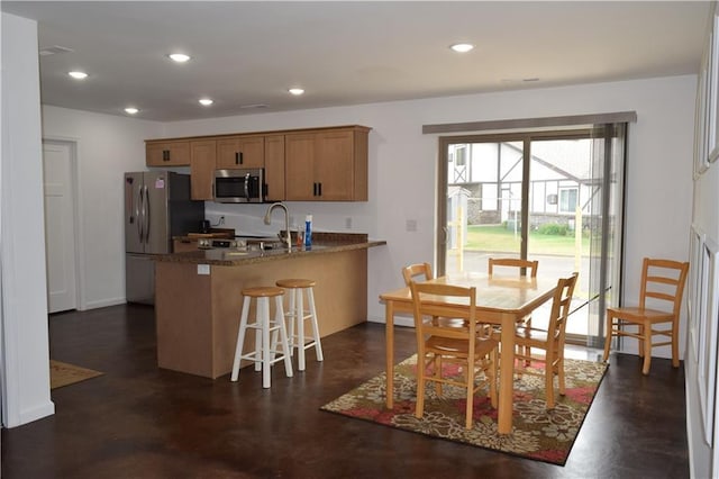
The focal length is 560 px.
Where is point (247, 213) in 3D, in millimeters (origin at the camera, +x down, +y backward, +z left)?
(-340, -7238, 1439)

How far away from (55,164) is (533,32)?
5633mm

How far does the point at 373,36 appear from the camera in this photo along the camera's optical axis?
366 cm

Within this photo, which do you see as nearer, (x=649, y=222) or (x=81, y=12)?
(x=81, y=12)

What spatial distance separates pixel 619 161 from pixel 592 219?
56 centimetres

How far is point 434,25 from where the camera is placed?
135 inches

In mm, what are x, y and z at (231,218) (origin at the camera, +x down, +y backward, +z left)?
(-272, -7363, 1670)

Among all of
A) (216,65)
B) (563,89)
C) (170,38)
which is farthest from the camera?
(563,89)

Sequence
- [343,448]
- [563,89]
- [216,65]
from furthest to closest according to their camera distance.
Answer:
[563,89] → [216,65] → [343,448]

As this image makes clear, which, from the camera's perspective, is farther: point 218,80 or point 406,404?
point 218,80

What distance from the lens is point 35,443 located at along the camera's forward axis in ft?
10.5

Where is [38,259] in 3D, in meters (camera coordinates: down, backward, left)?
(0.12, -3.47, 1.98)

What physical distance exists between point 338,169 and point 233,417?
3.21 metres

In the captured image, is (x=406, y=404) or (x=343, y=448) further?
(x=406, y=404)

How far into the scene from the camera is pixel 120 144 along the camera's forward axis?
728 centimetres

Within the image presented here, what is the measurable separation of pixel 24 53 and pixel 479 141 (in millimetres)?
4110

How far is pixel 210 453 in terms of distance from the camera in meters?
3.07

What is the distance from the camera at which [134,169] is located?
746 centimetres

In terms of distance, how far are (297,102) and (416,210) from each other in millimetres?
1769

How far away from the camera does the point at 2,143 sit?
3.23 metres

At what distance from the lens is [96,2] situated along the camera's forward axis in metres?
3.12

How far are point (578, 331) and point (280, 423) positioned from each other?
3.33 meters

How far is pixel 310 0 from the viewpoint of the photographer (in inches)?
119
